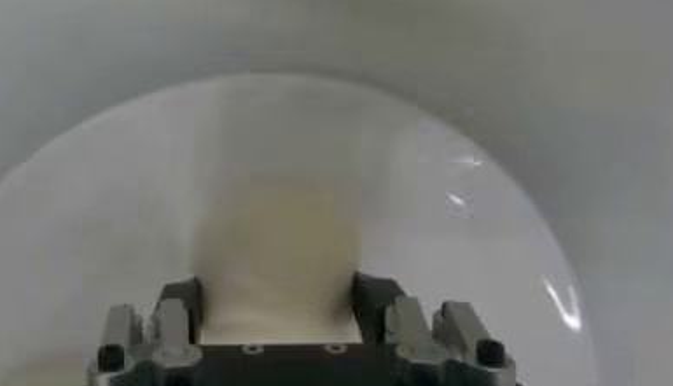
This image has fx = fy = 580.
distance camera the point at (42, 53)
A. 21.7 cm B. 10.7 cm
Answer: A
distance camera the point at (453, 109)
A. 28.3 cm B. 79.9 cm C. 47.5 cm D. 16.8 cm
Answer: A
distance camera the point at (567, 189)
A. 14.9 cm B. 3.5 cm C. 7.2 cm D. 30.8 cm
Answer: D
